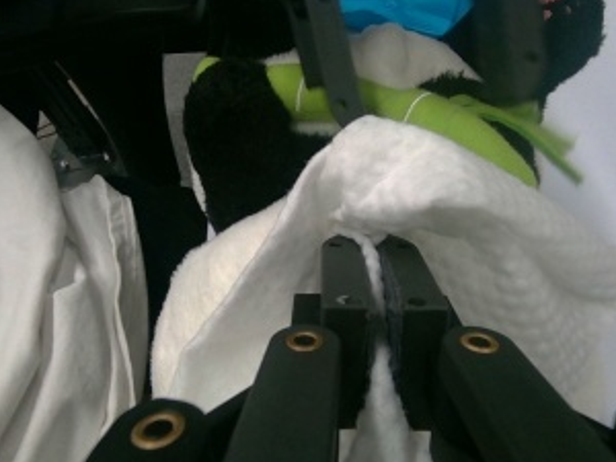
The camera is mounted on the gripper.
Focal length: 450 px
Question: Given the surface at (130, 331) and the surface at (163, 191), return the one closer to the camera.
Answer: In this photo, of the surface at (130, 331) and the surface at (163, 191), the one closer to the camera is the surface at (130, 331).

Question: am i right that the surface at (79, 278) is further from camera than the surface at (452, 405)
Answer: Yes

Question: Next: the surface at (206, 358) or the surface at (598, 91), which is closer to the camera?
Answer: The nearer to the camera, of the surface at (206, 358) and the surface at (598, 91), is the surface at (206, 358).

Question: Depth to the surface at (608, 204), please.
Answer: The estimated depth of the surface at (608, 204) from the camera is 23.1 centimetres.

Question: Estimate the real-world distance between the surface at (598, 91) and the surface at (130, 331).
Answer: The surface at (598, 91) and the surface at (130, 331) sit about 34.8 centimetres from each other.

Question: Tell me how far it is between the surface at (452, 405) and the surface at (206, 358).
Answer: A straight line from the surface at (452, 405) to the surface at (206, 358) would be 5.8 centimetres long.

